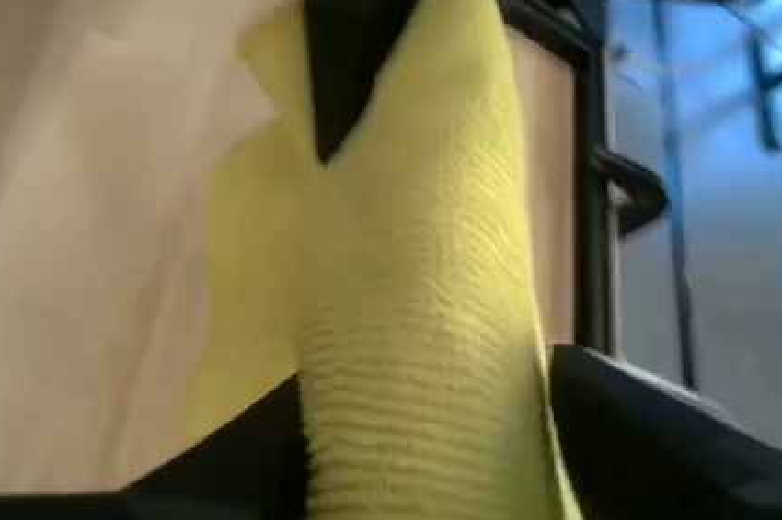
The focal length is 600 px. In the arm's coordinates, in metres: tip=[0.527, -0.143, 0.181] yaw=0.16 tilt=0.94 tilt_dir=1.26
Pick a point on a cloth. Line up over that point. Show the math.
Cloth: pixel (411, 359)
Spot straight below the gripper: (458, 370)
Offset right in the picture ≈ -0.021 m
Offset up in the picture ≈ -0.006 m
Picture right, in the arm's axes = (cos(yaw), sin(yaw)) = (cos(0.16), sin(0.16)) = (0.987, 0.159)
Picture up, in the arm's axes = (-sin(yaw), cos(yaw)) = (-0.159, 0.987)
Move = offset right × picture right + offset up × picture up = -0.021 × (0.987, 0.159) + (-0.006) × (-0.159, 0.987) = (-0.020, -0.009) m
New position = tip + move = (0.527, -0.143) + (-0.020, -0.009) = (0.507, -0.152) m
Distance to move = √((-0.020)² + (-0.009)²) = 0.022 m
Lined up to begin with (within 0.02 m)? 0.022 ≥ 0.02, so no
